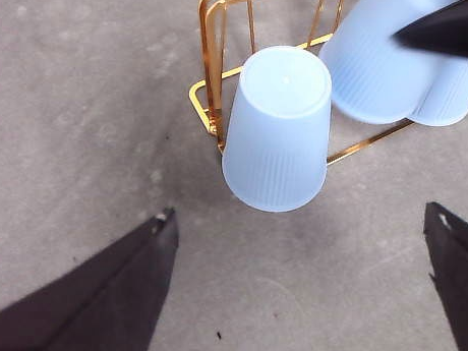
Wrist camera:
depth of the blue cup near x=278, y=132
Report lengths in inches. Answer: ~10.9 in
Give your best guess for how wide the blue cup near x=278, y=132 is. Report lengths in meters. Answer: ~0.066 m
